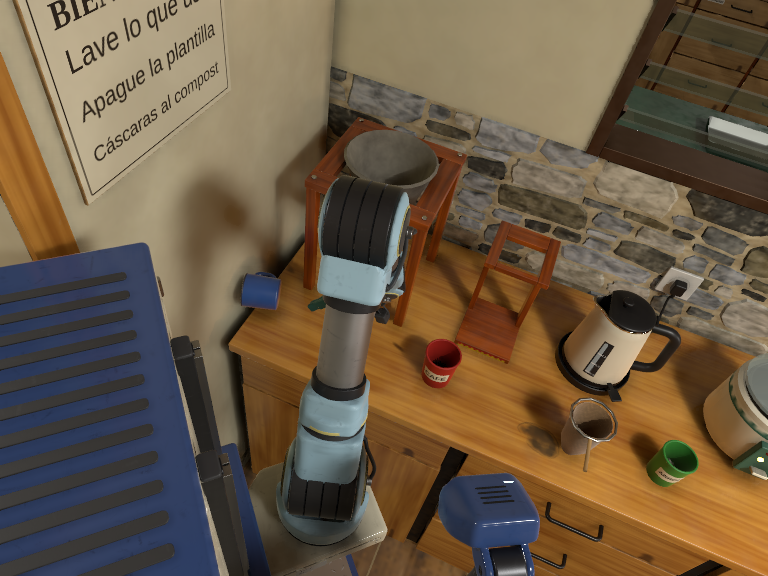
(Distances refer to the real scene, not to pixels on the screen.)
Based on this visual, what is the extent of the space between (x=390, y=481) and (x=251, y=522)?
74.8 centimetres

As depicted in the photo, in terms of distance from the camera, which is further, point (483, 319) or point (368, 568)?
point (368, 568)

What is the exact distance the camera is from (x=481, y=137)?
53.87 inches

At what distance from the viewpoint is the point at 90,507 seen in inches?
18.34

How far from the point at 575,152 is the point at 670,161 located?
205 millimetres

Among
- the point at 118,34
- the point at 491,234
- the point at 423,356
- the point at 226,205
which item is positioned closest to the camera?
the point at 118,34

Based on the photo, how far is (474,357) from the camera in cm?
137.1

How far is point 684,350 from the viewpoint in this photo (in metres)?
1.473

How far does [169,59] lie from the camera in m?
0.817

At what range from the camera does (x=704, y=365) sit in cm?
144.8

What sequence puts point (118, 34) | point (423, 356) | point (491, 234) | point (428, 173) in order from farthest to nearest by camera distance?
point (491, 234) → point (423, 356) → point (428, 173) → point (118, 34)

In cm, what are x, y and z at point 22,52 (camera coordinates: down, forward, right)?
(-25.2, 60.2, -38.7)

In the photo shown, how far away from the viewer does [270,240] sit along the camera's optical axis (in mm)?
1452

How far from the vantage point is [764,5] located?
11.308ft

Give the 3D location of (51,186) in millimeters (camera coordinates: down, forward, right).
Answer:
(-125, 692, -408)

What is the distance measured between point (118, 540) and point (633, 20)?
46.45 inches

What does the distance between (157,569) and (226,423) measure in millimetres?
1260

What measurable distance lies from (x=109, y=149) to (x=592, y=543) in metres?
1.292

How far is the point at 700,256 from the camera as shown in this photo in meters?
1.368

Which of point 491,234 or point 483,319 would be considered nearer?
point 483,319

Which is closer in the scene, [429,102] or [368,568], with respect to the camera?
[429,102]

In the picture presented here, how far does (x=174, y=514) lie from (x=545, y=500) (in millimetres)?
1003

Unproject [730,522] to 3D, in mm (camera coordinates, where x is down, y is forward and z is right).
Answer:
(491, 1179, 726)
